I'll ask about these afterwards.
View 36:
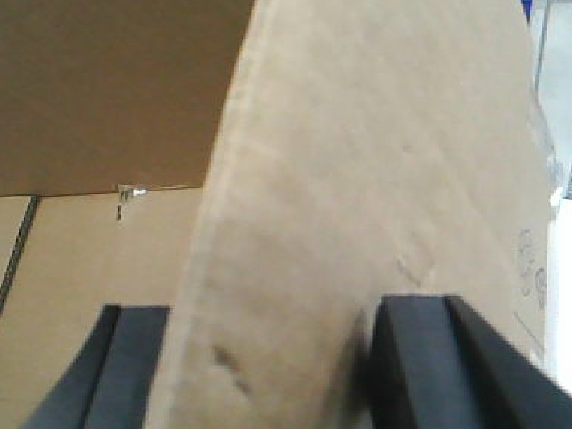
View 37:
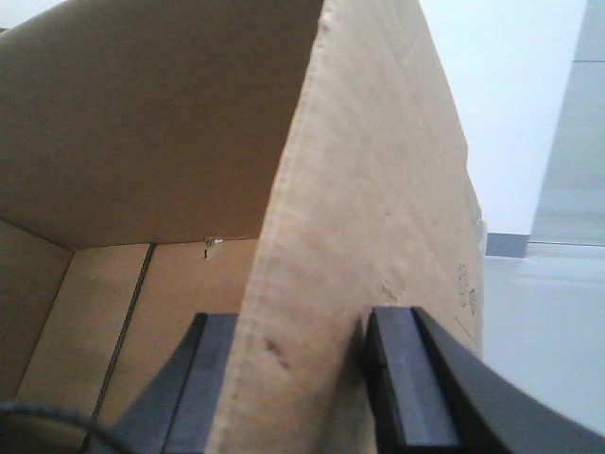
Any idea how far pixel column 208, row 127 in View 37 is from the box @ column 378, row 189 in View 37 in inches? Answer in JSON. {"result_in": 6.5}
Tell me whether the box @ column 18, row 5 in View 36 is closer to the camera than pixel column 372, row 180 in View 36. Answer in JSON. {"result": false}
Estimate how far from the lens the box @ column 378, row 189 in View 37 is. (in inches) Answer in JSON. {"result_in": 4.8}
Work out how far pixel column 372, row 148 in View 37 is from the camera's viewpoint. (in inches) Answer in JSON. {"result_in": 4.7}
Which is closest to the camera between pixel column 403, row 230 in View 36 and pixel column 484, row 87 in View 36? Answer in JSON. {"result": "pixel column 403, row 230 in View 36"}
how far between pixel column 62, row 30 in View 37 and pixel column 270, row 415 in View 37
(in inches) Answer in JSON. {"result_in": 8.0}
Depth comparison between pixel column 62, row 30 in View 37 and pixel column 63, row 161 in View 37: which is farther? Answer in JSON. {"result": "pixel column 63, row 161 in View 37"}
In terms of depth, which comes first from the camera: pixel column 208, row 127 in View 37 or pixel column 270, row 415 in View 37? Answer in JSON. {"result": "pixel column 270, row 415 in View 37"}
